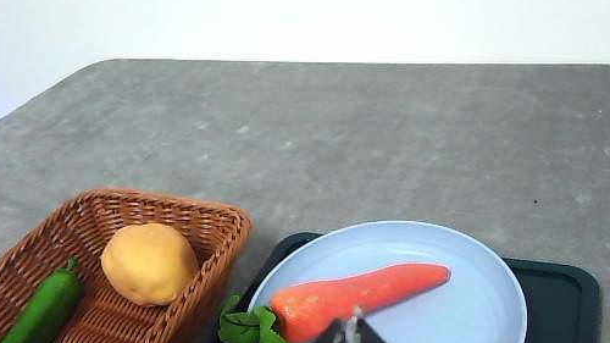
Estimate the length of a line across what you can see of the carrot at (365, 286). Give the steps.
Real size ≈ 11.9 cm
Edges: (281, 320), (423, 263)
Size in the image = √((423 - 281)² + (320 - 263)²) = 153 px
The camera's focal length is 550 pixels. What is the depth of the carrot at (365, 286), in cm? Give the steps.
Distance = focal length · real size / size in the image = 550 · 11.9 / 153 = 42.8 cm
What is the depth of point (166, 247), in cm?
42.9
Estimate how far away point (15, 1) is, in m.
0.970
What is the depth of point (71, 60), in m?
1.017
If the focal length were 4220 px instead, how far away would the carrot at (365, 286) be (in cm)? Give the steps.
Distance = focal length · real size / size in the image = 4220 · 11.9 / 153 = 328.2 cm
